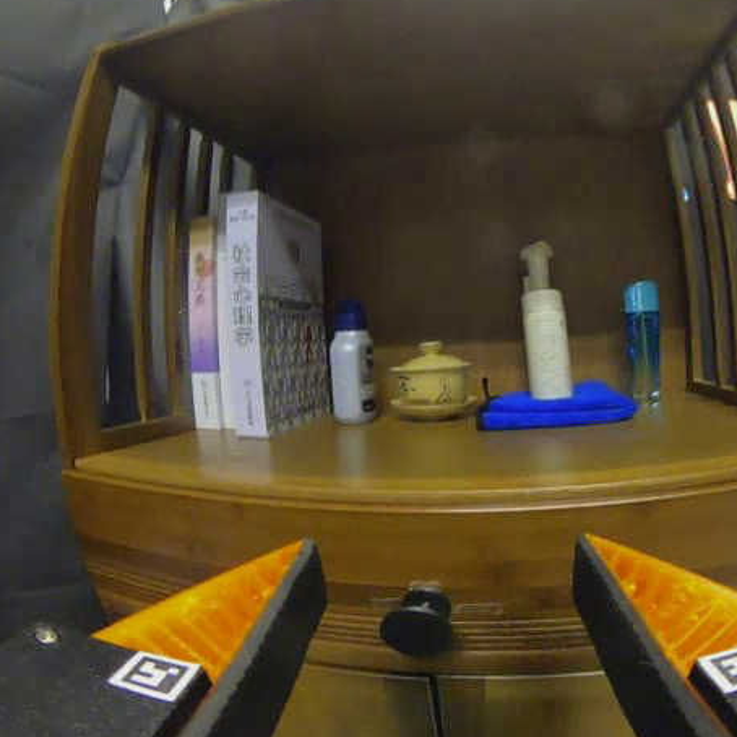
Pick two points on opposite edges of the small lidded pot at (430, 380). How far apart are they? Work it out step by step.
Real size ≈ 8.9 cm
Edge pixels: (388, 381), (479, 381)
Apparent size = 479 - 388 = 91 px
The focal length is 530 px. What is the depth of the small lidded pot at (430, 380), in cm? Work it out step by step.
Depth = focal length × real size / apparent size = 530 × 8.9 / 91 = 51.8 cm
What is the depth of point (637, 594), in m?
0.107
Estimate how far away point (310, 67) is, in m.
0.411
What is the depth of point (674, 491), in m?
0.248
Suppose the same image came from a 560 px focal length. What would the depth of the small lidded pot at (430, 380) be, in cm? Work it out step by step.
Depth = focal length × real size / apparent size = 560 × 8.9 / 91 = 54.8 cm
